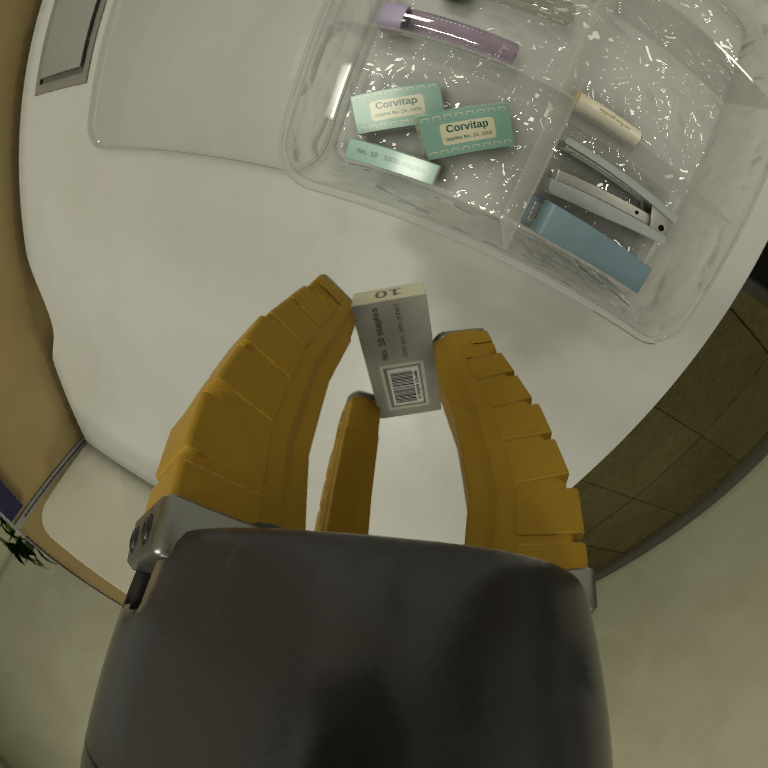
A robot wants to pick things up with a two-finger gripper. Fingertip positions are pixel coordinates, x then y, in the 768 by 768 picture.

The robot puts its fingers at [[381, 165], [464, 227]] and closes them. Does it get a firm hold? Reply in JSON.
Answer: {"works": false, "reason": "finger_hits_object"}

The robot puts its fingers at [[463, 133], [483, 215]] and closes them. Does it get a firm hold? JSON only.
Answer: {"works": false, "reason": "finger_hits_object"}

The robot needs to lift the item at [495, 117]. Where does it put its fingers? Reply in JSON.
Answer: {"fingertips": [[419, 105], [449, 196]]}

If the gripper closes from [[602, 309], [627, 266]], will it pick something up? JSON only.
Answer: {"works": false, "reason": "finger_hits_object"}

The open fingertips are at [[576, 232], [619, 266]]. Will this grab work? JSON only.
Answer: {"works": false, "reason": "too_narrow"}

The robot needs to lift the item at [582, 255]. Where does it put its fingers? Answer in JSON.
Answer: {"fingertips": [[571, 267], [601, 214]]}

